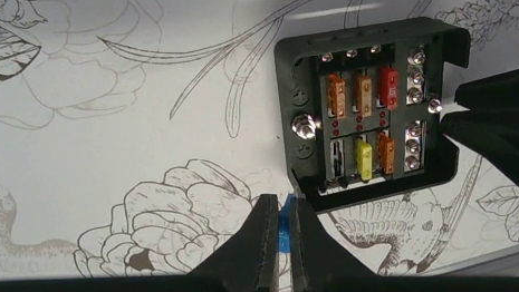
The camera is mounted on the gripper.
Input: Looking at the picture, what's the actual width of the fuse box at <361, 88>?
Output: 0.082 meters
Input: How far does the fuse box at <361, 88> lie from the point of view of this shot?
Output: 0.203 meters
